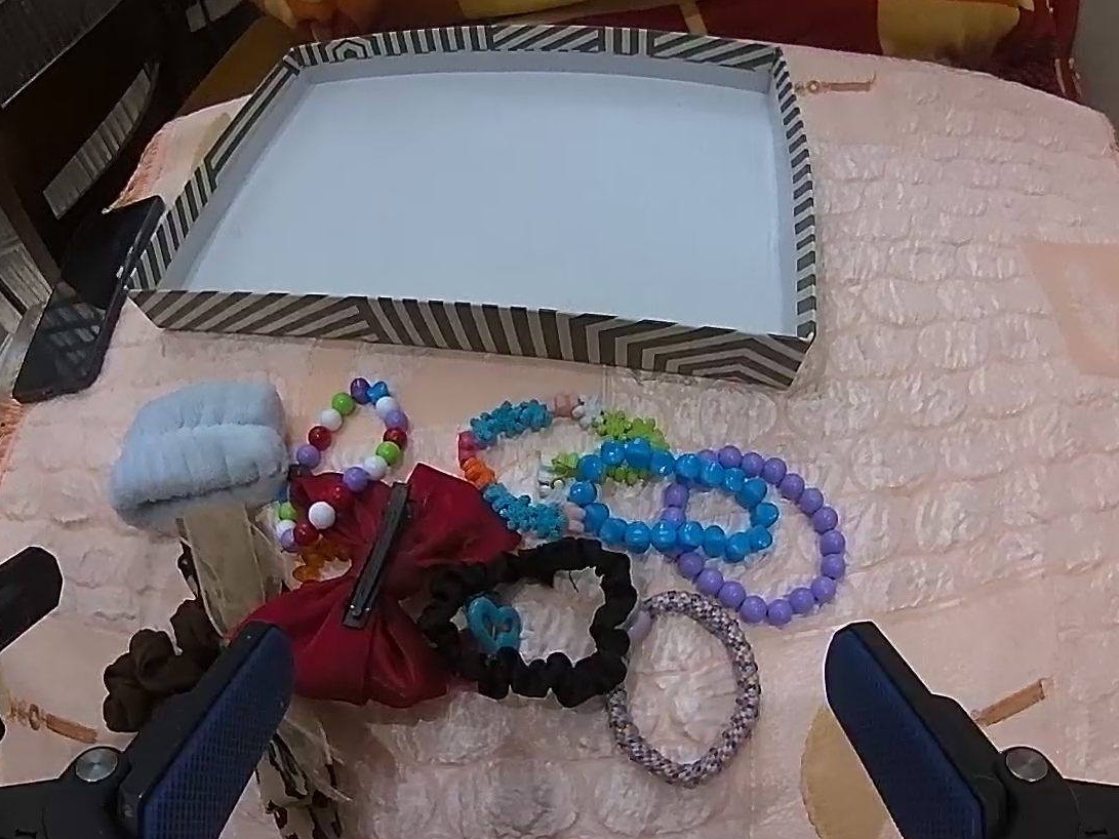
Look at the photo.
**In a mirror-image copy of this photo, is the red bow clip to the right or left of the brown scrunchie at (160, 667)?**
left

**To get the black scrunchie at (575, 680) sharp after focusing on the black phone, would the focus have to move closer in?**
yes

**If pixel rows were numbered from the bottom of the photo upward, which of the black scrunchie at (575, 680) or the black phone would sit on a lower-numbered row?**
the black scrunchie

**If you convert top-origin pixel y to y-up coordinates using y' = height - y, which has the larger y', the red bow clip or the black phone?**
the black phone

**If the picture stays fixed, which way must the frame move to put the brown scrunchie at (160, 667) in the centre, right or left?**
left

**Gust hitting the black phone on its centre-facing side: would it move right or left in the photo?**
left

